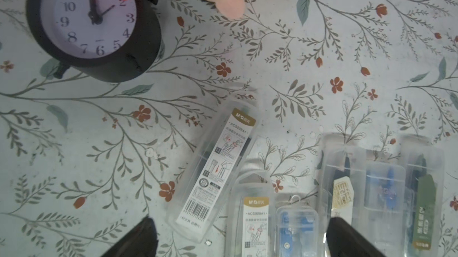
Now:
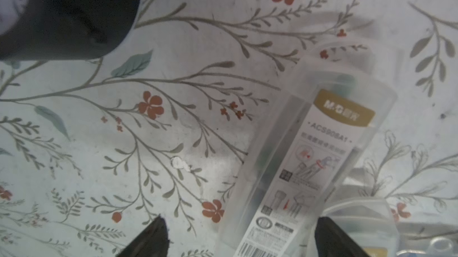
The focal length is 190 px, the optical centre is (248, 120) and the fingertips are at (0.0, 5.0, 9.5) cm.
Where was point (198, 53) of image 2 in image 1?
[179, 89]
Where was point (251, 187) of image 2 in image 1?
[198, 159]
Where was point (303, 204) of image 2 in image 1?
[226, 168]
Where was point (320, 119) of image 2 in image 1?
[234, 121]
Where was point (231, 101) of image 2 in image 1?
[192, 115]
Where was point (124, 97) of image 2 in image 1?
[125, 106]
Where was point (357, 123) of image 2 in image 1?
[249, 124]
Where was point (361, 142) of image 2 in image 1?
[252, 135]
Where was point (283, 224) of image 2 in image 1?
[215, 183]
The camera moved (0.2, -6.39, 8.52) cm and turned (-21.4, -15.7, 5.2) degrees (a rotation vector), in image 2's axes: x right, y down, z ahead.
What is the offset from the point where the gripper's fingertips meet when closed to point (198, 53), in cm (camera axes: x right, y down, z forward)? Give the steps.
Match in image 1: (179, 89)
Lens distortion: small
With the camera's turn undone = (179, 89) rotated by (21.4, 15.7, -5.2) degrees = (223, 17)
Disparity in y = 17 − 53 = -36 px
Pixels from centre = 17 − 120 = -103 px
Depth = (focal length × move down − pixels from centre × move ahead) ÷ disparity = (190 × (-6.39) − (-103) × 8.52) ÷ (-36) = (-1214.1 − (-877.56)) ÷ (-36) = -336.54 ÷ (-36) = 9.3 cm
Right of the camera ≈ -2.4 cm
Down from the camera ≈ -3.0 cm
Offset = (right, down, depth) − fingertips = (-2.4, -3.0, 9.3) − (0.0, 5.0, 9.5) = (-2.4, -8.0, -0.2) cm
If I closed now, would that point be between the fingertips? no
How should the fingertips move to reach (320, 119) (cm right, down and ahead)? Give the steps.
Match in image 1: (234, 121)
Lens distortion: small
With the camera's turn undone = (234, 121) rotated by (21.4, 15.7, -5.2) degrees = (285, 45)
Disparity in y = 45 − 119 = -74 px
Pixels from centre = 45 − 120 = -75 px
Depth = (focal length × move down − pixels from centre × move ahead) ÷ disparity = (190 × (-6.39) − (-75) × 8.52) ÷ (-74) = (-1214.1 − (-639)) ÷ (-74) = -575.1 ÷ (-74) = 7.8 cm
Right of the camera = (x − centre x) × depth ÷ focal length = (320 − 248) × 7.8 ÷ 190 = 3.0 cm
Down from the camera = (y − centre y) × depth ÷ focal length = (119 − 120) × 7.8 ÷ 190 = 0.0 cm
Offset = (right, down, depth) − fingertips = (3.0, 0.0, 7.8) − (0.0, 5.0, 9.5) = (3.0, -5.0, -1.7) cm
If I closed now, would that point be between the fingertips? no
